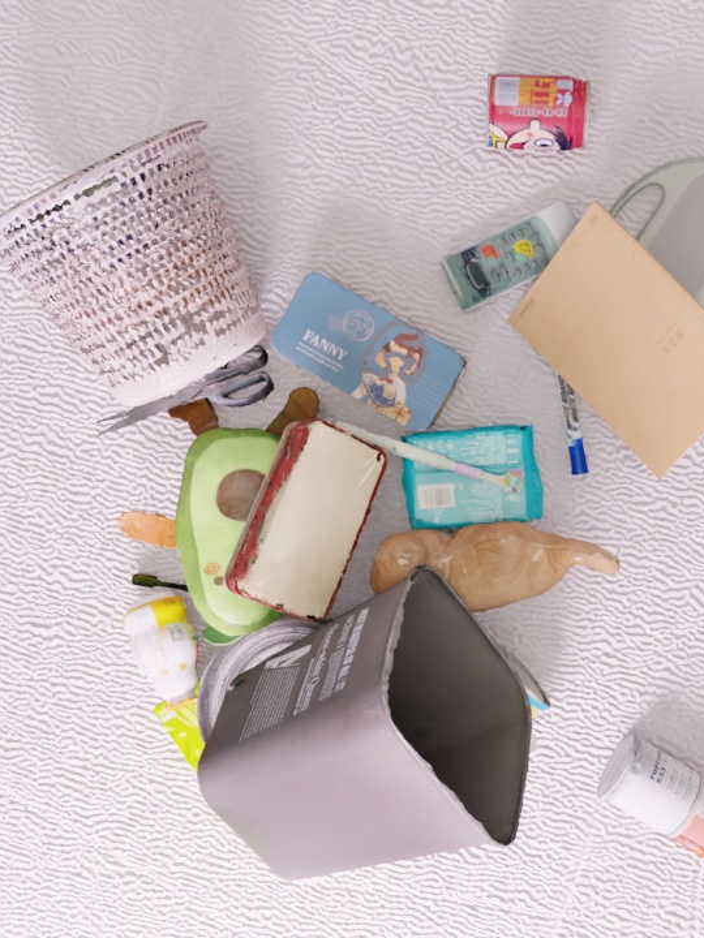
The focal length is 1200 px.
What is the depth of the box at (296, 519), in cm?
105.2
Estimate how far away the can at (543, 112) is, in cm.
108.9
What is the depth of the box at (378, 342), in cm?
111.8
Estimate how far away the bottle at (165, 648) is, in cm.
114.0
